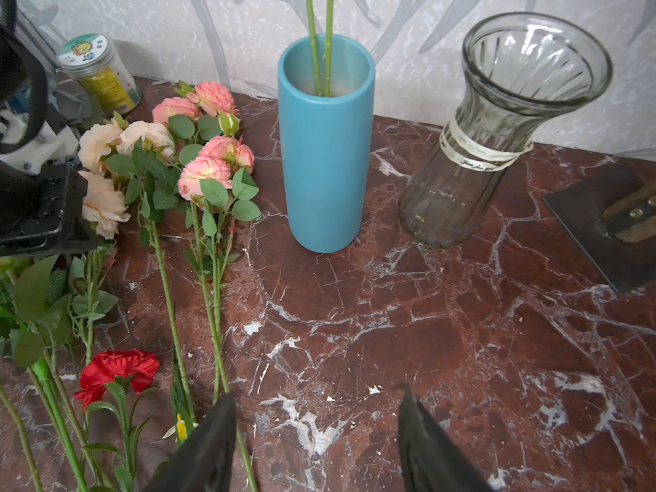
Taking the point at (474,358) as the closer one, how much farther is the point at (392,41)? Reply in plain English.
Approximately 81 mm.
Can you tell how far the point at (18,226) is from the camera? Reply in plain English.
223 mm, roughly.
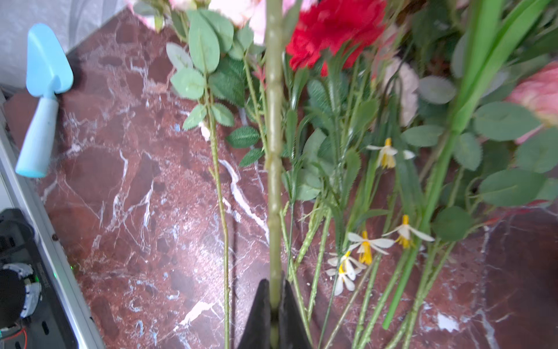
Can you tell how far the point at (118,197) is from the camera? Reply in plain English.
254 mm, roughly.
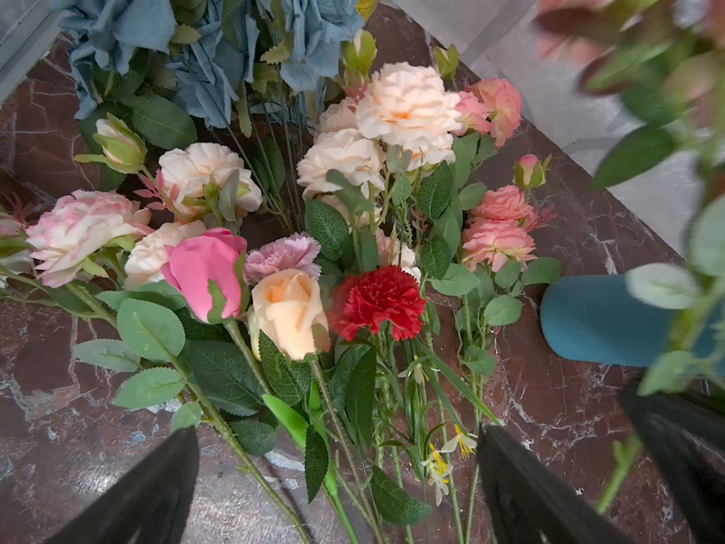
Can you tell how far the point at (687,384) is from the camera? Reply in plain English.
167 mm, roughly.
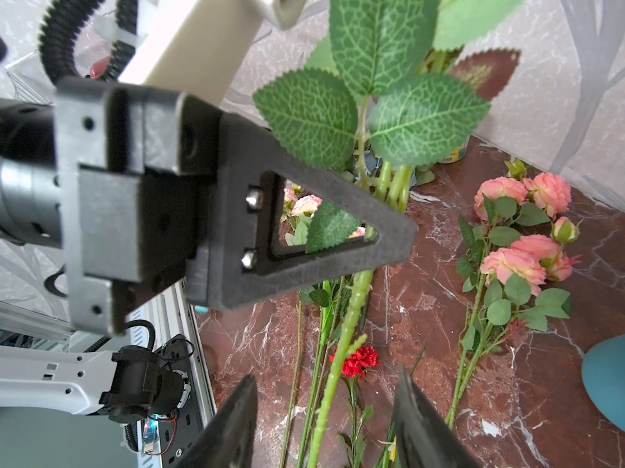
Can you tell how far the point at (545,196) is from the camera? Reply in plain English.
397 mm, roughly.
